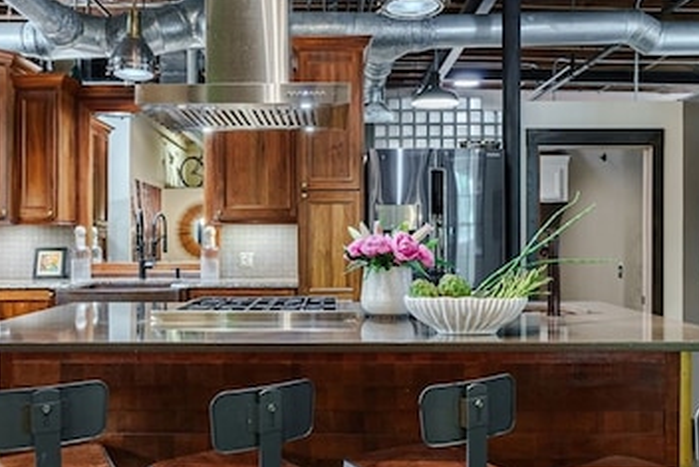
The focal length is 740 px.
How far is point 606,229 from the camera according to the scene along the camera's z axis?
27.4 feet

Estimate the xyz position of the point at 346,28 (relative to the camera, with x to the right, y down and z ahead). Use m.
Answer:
(-0.03, -1.44, 5.22)

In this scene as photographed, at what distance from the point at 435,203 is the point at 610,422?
2800 mm

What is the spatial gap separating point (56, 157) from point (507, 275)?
13.7 ft

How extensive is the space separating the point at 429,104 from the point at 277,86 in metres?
3.83

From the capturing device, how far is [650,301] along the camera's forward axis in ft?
18.3

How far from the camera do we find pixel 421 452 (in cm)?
241

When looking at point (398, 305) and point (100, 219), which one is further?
point (100, 219)

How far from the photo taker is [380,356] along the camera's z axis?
2.60 meters

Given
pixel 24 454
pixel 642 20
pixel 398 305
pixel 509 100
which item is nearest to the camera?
pixel 24 454

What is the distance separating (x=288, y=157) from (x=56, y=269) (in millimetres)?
2102

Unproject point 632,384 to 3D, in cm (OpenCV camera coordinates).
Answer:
(99, 53, 267)

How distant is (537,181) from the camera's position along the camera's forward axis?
553 cm

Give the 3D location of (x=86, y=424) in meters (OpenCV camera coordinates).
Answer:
(-0.76, 0.55, 2.10)

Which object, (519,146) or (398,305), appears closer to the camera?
(398,305)

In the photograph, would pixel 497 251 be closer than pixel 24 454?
No

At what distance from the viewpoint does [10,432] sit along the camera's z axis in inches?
77.9

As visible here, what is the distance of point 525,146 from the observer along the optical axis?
5767 mm

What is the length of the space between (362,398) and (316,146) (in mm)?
2888

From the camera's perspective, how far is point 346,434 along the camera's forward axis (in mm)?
2620

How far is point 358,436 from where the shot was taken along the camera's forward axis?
262cm

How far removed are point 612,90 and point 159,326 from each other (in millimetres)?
8190

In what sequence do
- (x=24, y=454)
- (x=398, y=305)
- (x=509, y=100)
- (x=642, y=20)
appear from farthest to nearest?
(x=642, y=20)
(x=509, y=100)
(x=398, y=305)
(x=24, y=454)
